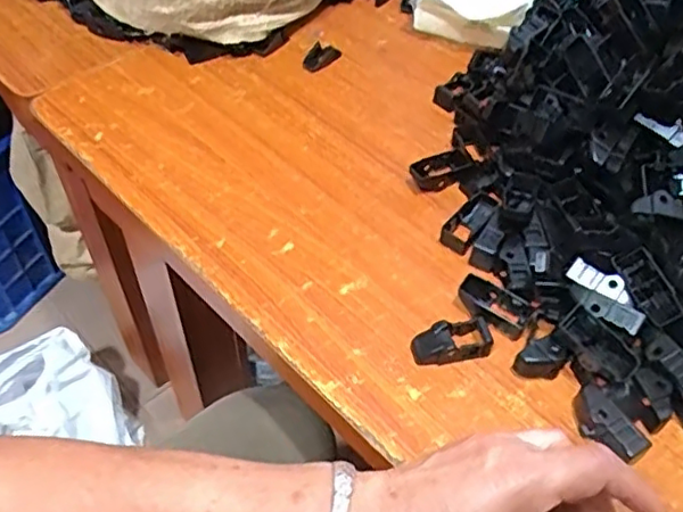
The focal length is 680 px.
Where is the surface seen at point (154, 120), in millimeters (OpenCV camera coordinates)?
(-161, -117, 585)

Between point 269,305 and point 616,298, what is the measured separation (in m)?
0.227

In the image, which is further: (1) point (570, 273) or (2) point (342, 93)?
(2) point (342, 93)

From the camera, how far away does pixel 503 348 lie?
447 mm

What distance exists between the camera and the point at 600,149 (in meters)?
0.483

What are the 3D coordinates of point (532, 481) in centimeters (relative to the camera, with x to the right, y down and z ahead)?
(8.9, 10.5, 31.6)

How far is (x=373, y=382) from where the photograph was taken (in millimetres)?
429

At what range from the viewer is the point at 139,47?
0.643m

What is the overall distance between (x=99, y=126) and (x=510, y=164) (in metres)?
0.341

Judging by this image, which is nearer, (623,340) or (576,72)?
(623,340)

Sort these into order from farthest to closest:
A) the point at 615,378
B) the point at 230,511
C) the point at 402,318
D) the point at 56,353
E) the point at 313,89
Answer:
the point at 56,353
the point at 313,89
the point at 402,318
the point at 615,378
the point at 230,511

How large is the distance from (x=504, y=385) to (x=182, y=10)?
0.425m

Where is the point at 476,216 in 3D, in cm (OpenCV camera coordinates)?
(10.3, -3.0, 51.7)

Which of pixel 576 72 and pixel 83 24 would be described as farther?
pixel 83 24

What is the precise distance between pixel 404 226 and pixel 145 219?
0.197 m

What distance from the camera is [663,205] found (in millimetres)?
440

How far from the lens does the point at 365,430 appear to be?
408 mm

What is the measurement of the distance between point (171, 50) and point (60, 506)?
0.459m

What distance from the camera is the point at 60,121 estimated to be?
57.0 cm

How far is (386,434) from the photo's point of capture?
1.330 ft

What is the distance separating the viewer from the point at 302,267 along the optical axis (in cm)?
48.5

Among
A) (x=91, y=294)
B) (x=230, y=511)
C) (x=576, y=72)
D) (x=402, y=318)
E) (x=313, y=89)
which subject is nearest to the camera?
(x=230, y=511)

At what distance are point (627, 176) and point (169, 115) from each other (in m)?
0.373
